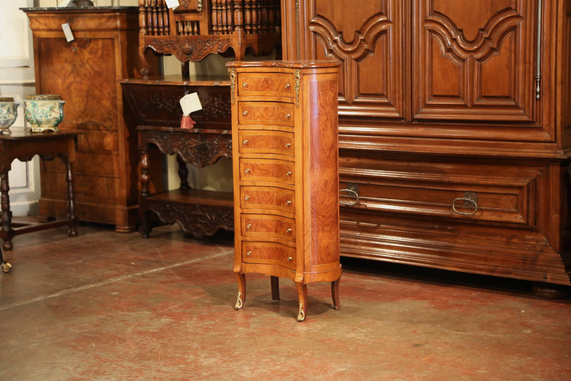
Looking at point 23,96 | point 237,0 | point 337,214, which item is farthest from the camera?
point 23,96

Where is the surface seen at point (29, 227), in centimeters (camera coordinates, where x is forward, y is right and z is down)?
(489, -183, 27)

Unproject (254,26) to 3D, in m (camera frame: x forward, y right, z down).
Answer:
(4.48, -0.21, -1.07)

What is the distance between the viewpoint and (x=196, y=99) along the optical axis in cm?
454

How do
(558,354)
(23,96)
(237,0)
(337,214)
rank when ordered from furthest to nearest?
(23,96), (237,0), (337,214), (558,354)

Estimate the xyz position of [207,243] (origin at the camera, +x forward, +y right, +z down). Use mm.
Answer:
(4883, -553, 376)

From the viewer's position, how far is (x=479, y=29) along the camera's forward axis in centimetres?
351

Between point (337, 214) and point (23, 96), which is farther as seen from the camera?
point (23, 96)

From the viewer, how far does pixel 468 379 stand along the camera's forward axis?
2555 millimetres

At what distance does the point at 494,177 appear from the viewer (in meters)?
3.58

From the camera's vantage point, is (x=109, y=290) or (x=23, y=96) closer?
(x=109, y=290)

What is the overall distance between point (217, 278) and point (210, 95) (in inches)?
49.1

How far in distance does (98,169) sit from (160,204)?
2.40ft

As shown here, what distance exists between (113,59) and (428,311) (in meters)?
3.07

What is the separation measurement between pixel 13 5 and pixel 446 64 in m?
3.91

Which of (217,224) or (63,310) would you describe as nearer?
(63,310)

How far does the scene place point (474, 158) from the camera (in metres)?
3.61

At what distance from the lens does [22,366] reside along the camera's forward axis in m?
2.82

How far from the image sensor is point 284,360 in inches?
110

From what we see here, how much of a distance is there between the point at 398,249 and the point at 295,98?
125 cm

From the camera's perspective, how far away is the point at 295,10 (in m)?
4.07

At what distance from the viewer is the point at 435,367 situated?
267 centimetres

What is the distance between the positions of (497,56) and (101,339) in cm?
237
